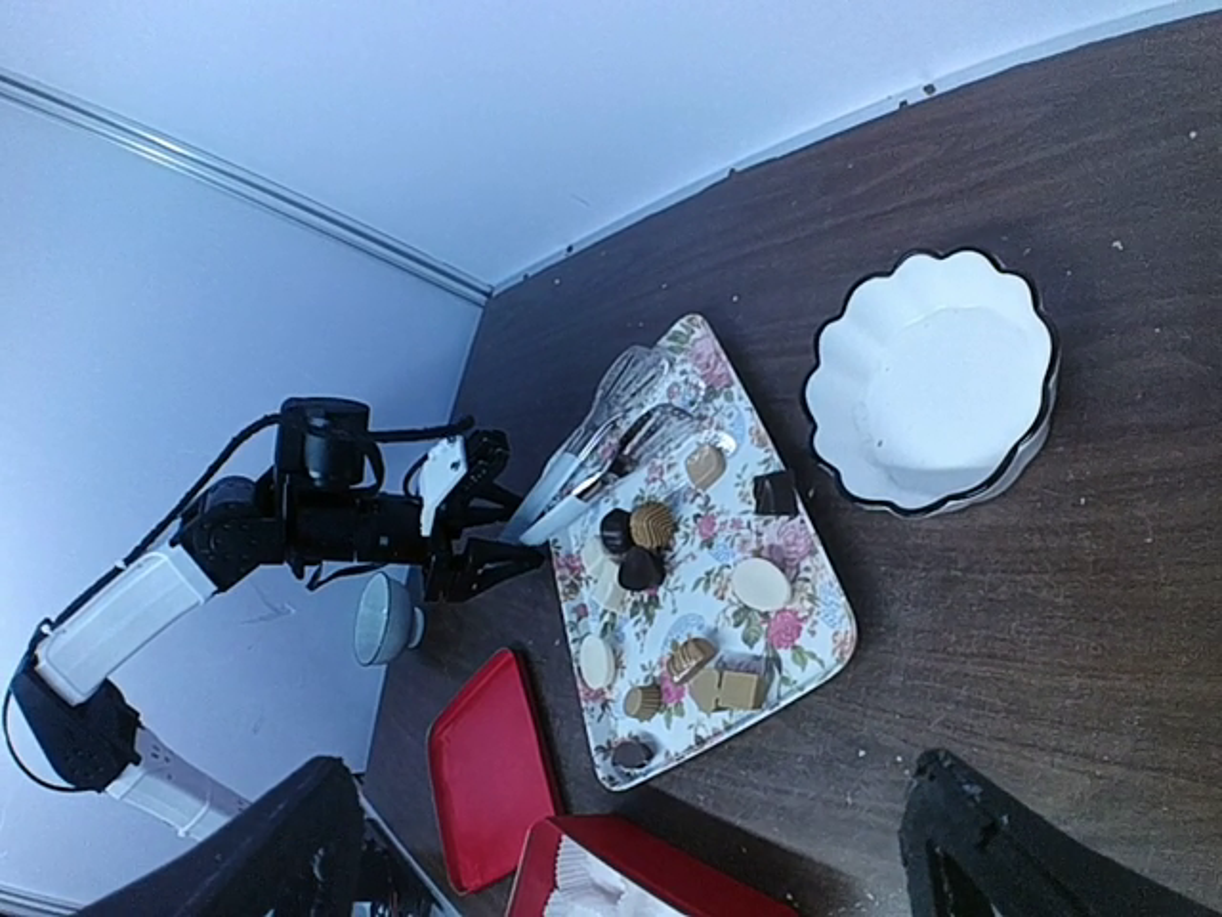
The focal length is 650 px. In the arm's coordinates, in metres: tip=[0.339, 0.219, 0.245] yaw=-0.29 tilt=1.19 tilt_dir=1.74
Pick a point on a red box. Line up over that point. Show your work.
Red box: pixel (663, 870)
Going straight down, the gripper lands at: (1030, 766)
Gap right in the image: about -0.197 m
Gap up in the image: about -0.030 m
Image right, in the arm's axes = (cos(yaw), sin(yaw)) = (cos(-0.29), sin(-0.29)) = (0.958, -0.286)
Image up, in the arm's axes = (-sin(yaw), cos(yaw)) = (0.286, 0.958)
Move = gap right * image right + gap up * image up = -0.197 * (0.958, -0.286) + (-0.030) * (0.286, 0.958) = (-0.197, 0.028) m
New position = tip + move = (0.339, 0.219) + (-0.197, 0.028) = (0.142, 0.247) m
Length of the move = sqrt((-0.197)^2 + 0.028^2) = 0.199 m
Lined up to begin with (within 0.02 m)? 0.199 >= 0.02, so no
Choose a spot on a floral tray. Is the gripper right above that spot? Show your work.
Floral tray: pixel (804, 640)
Going straight down, the gripper lands at: (1030, 766)
Gap right in the image: about -0.109 m
Gap up in the image: about 0.092 m
Image right, in the arm's axes = (cos(yaw), sin(yaw)) = (cos(-0.29), sin(-0.29)) = (0.958, -0.286)
Image up, in the arm's axes = (-sin(yaw), cos(yaw)) = (0.286, 0.958)
Move = gap right * image right + gap up * image up = -0.109 * (0.958, -0.286) + 0.092 * (0.286, 0.958) = (-0.078, 0.119) m
New position = tip + move = (0.339, 0.219) + (-0.078, 0.119) = (0.261, 0.338) m
Length of the move = sqrt((-0.078)^2 + 0.119^2) = 0.142 m
Lined up (within 0.02 m)? 0.142 >= 0.02, so no
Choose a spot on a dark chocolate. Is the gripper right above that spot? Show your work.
Dark chocolate: pixel (642, 572)
Going straight down, the gripper lands at: (1030, 766)
Gap right in the image: about -0.215 m
Gap up in the image: about 0.163 m
Image right, in the arm's axes = (cos(yaw), sin(yaw)) = (cos(-0.29), sin(-0.29)) = (0.958, -0.286)
Image up, in the arm's axes = (-sin(yaw), cos(yaw)) = (0.286, 0.958)
Move = gap right * image right + gap up * image up = -0.215 * (0.958, -0.286) + 0.163 * (0.286, 0.958) = (-0.159, 0.218) m
New position = tip + move = (0.339, 0.219) + (-0.159, 0.218) = (0.180, 0.437) m
Length of the move = sqrt((-0.159)^2 + 0.218^2) = 0.270 m
Lined up (within 0.02 m)? 0.270 >= 0.02, so no
